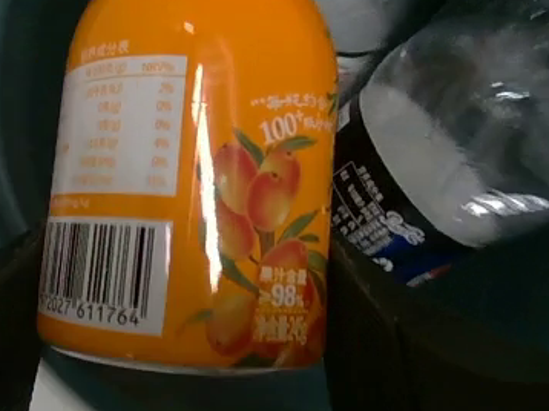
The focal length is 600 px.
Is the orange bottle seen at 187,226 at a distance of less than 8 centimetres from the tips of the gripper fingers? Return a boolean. True
